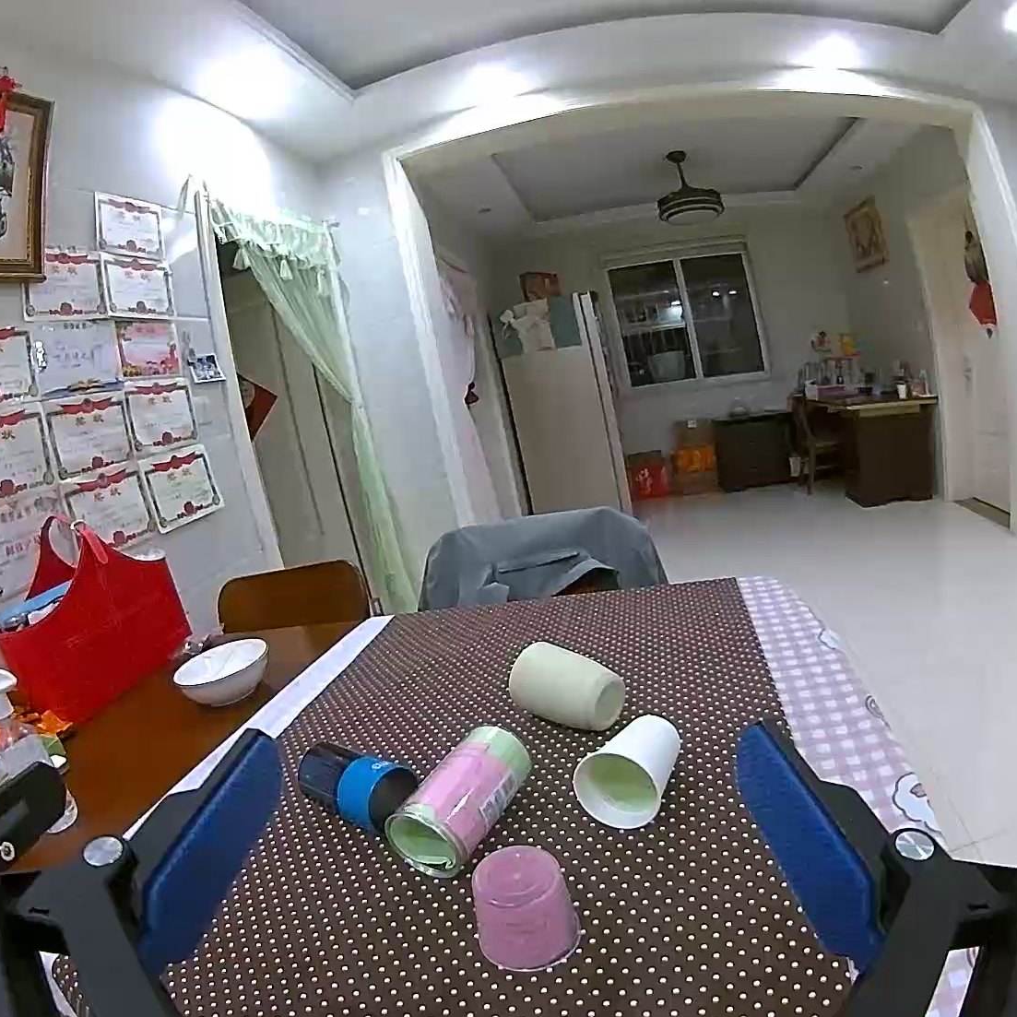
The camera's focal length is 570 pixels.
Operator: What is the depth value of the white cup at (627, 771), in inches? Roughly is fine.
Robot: approximately 16 inches
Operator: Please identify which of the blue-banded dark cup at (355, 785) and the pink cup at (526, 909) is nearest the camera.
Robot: the pink cup
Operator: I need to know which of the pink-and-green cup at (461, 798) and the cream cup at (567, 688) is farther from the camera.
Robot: the cream cup
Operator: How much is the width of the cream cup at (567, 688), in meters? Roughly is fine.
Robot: approximately 0.07 meters
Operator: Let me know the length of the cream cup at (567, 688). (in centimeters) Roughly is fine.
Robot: approximately 12 centimeters
